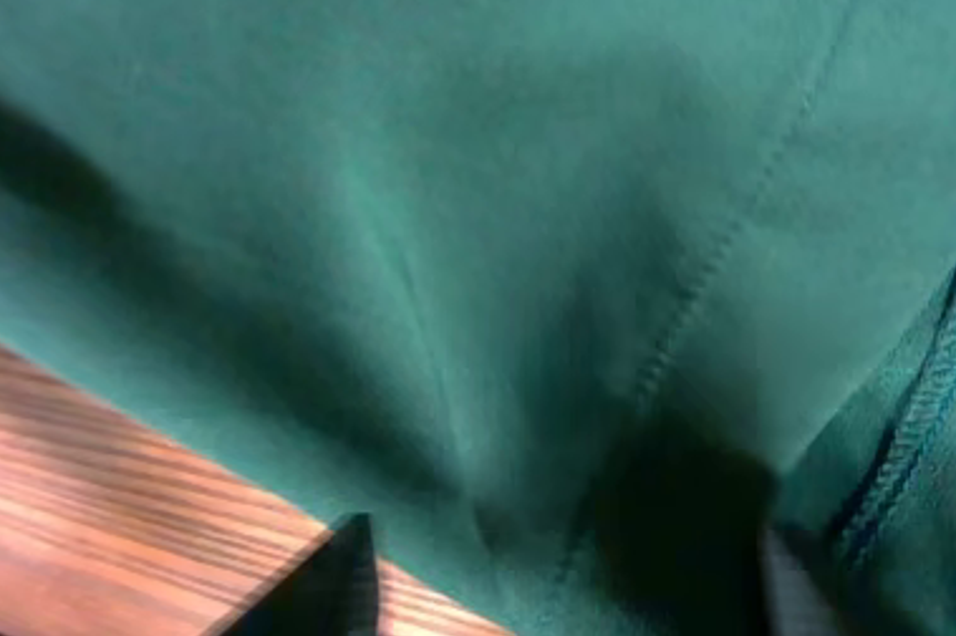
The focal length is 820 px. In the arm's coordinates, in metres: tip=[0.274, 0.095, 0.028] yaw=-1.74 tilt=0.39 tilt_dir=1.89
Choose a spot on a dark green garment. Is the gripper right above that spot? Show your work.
Dark green garment: at (631, 172)
Going straight down, the gripper lands at: (627, 459)
Offset right in the picture ≈ -0.004 m
Offset up in the picture ≈ 0.035 m
Picture right, in the arm's axes = (cos(yaw), sin(yaw)) = (cos(-1.74), sin(-1.74)) = (-0.168, -0.986)
Picture up, in the arm's axes = (-sin(yaw), cos(yaw)) = (0.986, -0.168)
Move = offset right · picture right + offset up · picture up = -0.004 · (-0.168, -0.986) + 0.035 · (0.986, -0.168) = (0.035, -0.002) m
New position = tip + move = (0.274, 0.095) + (0.035, -0.002) = (0.309, 0.093) m
Distance to move = √(0.035² + (-0.002)²) = 0.035 m
Lined up (within 0.02 m)? 0.035 ≥ 0.02, so no
